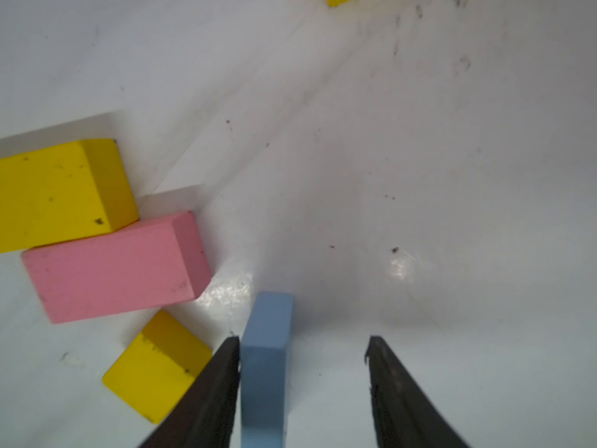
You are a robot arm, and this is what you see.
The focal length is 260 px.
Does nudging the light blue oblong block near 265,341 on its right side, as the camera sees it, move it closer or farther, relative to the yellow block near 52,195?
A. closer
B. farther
A.
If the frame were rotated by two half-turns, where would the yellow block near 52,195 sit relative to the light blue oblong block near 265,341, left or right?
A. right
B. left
B.
